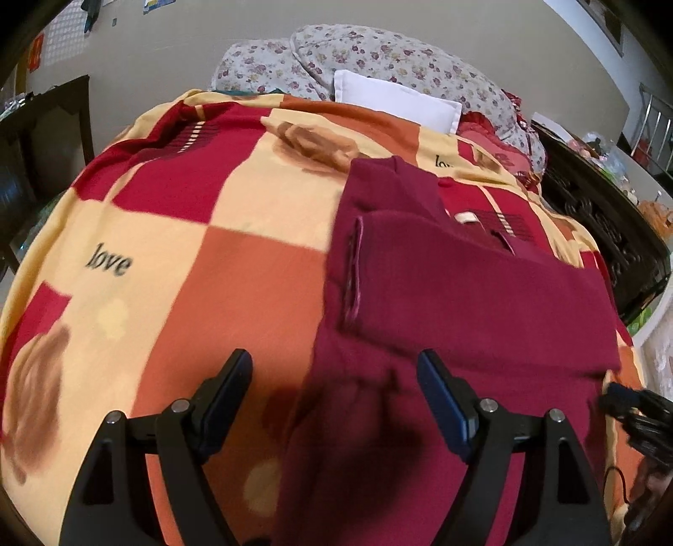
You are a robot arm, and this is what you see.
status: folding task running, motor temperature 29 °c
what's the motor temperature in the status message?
29 °c
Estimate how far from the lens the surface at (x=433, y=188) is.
~8.1 inches
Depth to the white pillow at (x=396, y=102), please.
~23.1 inches
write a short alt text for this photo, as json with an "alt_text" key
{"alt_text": "a partly folded piece of clothing on a bed with a patterned blanket, seen from behind a two-finger gripper"}
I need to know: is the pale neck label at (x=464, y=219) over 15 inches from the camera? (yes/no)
no
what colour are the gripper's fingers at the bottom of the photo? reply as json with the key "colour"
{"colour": "black"}
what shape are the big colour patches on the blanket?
they're mostly rectangular blocks, like a patchwork.
